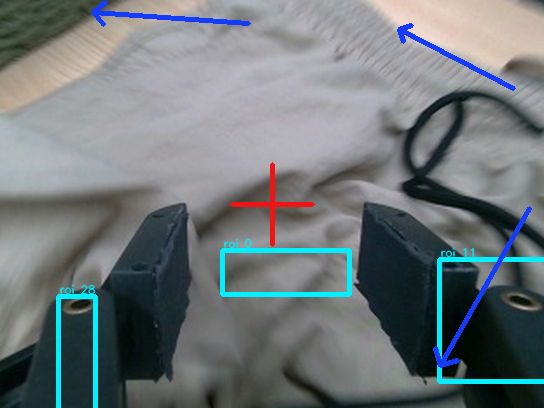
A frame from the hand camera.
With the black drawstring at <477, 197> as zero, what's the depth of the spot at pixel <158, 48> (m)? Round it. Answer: about 0.04 metres
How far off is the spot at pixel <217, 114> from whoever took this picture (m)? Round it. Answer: about 0.22 metres
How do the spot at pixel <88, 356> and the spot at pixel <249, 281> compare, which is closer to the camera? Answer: the spot at pixel <88, 356>
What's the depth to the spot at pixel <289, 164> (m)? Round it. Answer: about 0.20 metres
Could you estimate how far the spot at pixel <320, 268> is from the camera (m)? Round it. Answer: about 0.18 metres
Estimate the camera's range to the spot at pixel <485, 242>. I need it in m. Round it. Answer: about 0.21 metres
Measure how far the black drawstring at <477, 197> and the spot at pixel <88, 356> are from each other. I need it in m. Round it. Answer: about 0.22 metres
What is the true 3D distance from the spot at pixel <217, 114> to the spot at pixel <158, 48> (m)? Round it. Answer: about 0.08 metres
